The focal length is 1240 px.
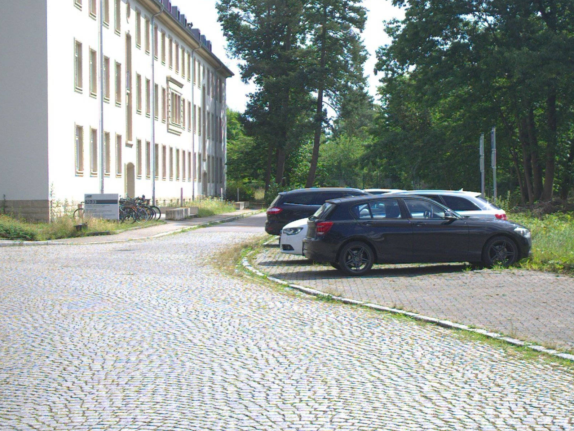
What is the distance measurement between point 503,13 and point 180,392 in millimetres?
58940

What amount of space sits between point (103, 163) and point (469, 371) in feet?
152

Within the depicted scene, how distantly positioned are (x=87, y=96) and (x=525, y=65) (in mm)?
24070

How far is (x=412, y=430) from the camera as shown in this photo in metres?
7.81

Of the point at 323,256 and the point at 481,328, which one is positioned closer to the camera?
the point at 481,328

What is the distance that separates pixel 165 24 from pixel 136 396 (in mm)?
64433

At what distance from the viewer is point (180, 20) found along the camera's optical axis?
76317mm

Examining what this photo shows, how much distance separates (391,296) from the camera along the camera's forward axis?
737 inches

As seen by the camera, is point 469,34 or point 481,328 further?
point 469,34

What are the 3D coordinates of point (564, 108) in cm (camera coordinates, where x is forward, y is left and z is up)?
(7113, -1601, 611)

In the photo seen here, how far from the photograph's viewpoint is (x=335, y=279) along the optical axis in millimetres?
21735

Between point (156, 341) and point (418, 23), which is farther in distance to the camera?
point (418, 23)

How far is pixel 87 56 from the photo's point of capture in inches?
2081

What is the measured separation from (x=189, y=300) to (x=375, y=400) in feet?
26.9

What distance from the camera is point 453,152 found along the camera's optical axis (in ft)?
230

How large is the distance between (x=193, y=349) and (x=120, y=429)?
399 centimetres

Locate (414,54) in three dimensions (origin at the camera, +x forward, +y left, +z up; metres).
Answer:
(67.90, -7.01, 8.77)

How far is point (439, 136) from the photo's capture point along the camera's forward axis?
6859cm

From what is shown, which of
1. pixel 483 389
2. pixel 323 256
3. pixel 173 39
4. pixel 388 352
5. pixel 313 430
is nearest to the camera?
pixel 313 430

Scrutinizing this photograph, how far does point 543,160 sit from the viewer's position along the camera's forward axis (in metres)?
74.5

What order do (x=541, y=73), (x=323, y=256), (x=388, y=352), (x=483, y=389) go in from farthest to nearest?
(x=541, y=73) > (x=323, y=256) > (x=388, y=352) > (x=483, y=389)

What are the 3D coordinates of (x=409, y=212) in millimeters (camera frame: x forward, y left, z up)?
(22830, -2265, 59)

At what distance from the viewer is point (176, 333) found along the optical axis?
1345 cm
